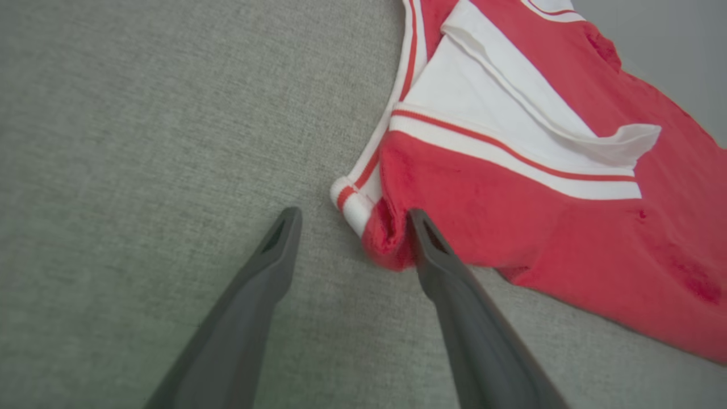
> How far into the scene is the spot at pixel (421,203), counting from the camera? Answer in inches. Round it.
5 in
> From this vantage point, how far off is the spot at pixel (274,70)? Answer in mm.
121 mm
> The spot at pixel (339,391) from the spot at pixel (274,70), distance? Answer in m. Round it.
0.13 m
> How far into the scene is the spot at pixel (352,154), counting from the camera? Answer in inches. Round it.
5 in
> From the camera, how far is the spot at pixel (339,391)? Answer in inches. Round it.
4 in
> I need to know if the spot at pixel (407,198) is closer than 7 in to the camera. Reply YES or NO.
YES
